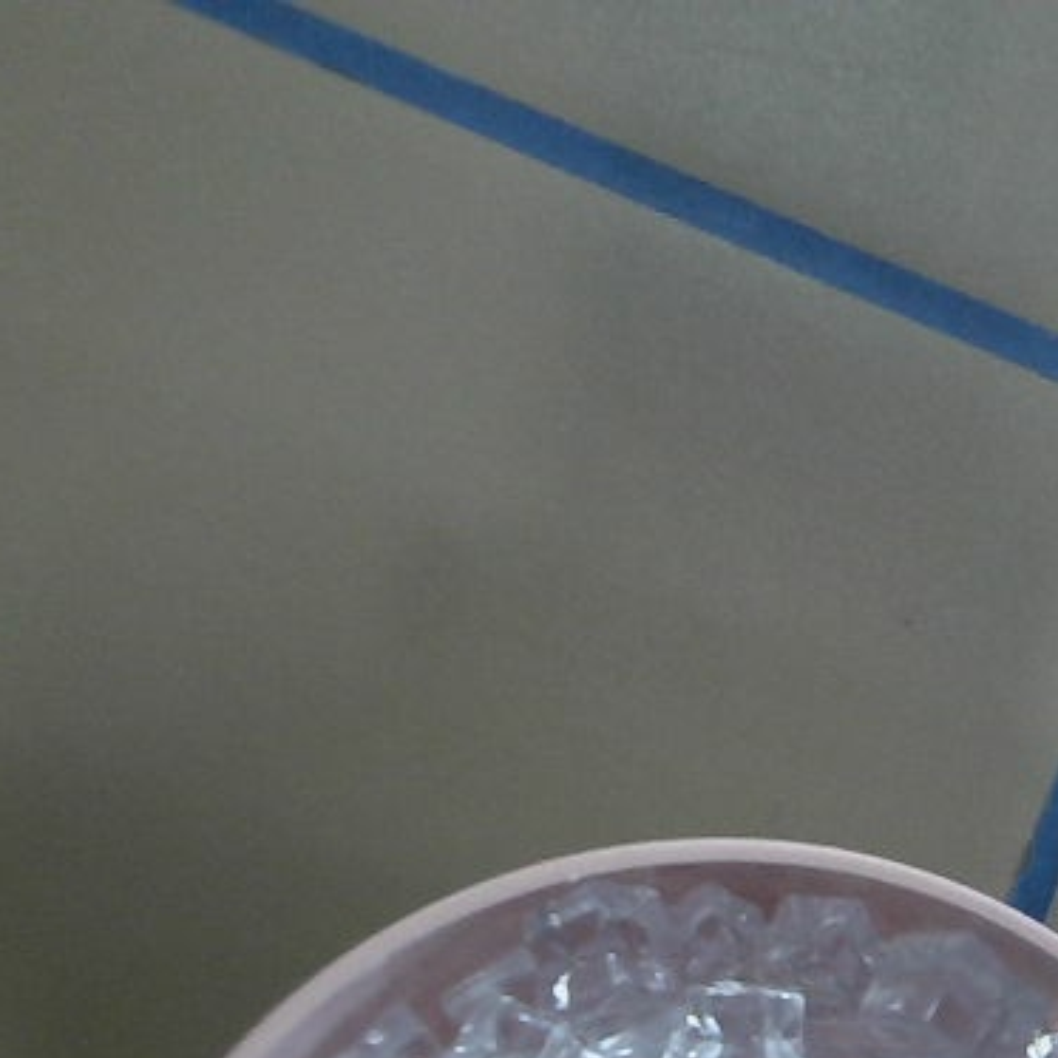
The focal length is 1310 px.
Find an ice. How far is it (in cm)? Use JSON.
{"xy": [741, 1042], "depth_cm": 24.4}
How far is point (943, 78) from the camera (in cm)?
29.7
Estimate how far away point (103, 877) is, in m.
0.290
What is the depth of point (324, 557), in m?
0.291
